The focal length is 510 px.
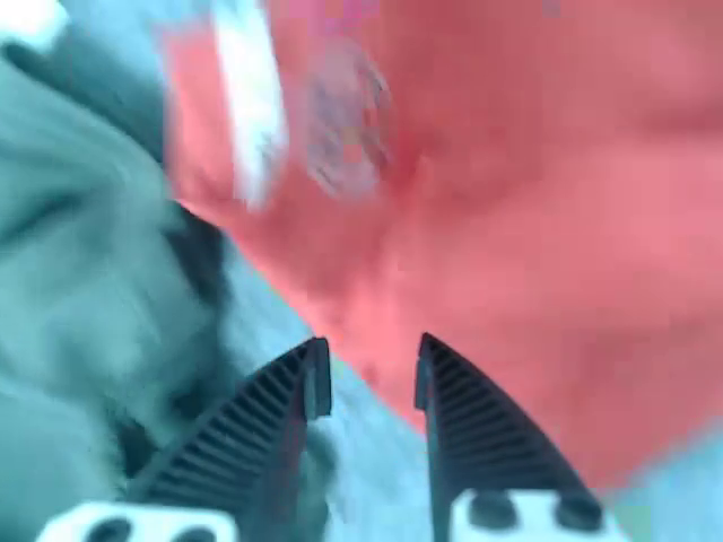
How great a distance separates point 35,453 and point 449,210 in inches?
5.25

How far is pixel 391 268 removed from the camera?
0.544ft

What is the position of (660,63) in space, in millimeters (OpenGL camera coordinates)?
(86, 60, -146)

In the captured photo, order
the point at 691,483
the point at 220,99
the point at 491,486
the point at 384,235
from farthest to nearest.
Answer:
the point at 691,483, the point at 384,235, the point at 220,99, the point at 491,486

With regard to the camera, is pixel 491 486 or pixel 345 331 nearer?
pixel 491 486

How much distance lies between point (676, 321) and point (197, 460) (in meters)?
0.156

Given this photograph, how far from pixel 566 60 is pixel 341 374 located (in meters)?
0.121

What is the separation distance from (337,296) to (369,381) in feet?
0.120

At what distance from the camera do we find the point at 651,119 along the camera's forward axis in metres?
0.151

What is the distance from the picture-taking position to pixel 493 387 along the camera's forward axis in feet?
0.355

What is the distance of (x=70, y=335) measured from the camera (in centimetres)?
12.7

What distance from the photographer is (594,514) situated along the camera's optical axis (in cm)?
7.5

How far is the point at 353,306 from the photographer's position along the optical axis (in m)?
0.165

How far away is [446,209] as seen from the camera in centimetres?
16.1

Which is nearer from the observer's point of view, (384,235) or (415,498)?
(384,235)

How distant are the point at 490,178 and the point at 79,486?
0.476 feet

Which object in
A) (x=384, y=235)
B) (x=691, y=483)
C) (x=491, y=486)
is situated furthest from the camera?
(x=691, y=483)

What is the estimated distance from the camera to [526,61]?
14.8 centimetres

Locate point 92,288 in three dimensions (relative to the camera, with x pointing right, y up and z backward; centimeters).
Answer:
(-6.5, -0.4, -12.4)

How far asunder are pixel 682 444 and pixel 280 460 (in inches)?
6.36

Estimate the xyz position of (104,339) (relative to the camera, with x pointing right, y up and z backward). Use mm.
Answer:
(-65, -17, -130)

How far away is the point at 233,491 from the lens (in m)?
0.081

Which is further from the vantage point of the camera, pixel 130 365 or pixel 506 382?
pixel 506 382
